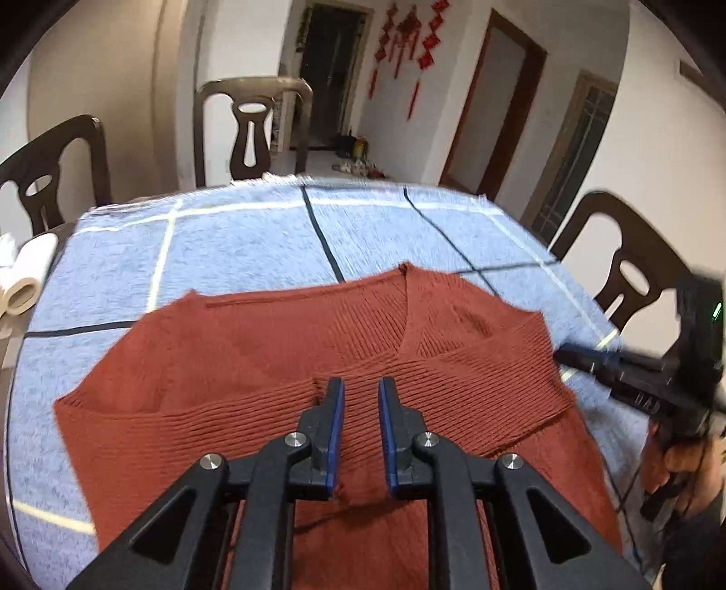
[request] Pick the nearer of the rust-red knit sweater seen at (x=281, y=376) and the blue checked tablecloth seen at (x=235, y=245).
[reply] rust-red knit sweater
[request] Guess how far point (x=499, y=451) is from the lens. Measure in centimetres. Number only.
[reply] 15.5
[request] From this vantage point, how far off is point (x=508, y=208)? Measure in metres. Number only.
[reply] 2.593
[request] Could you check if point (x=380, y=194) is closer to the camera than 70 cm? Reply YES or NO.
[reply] YES.
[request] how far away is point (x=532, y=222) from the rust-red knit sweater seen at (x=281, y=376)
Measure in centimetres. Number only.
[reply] 306.9
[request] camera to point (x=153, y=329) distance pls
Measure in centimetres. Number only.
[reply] 16.1
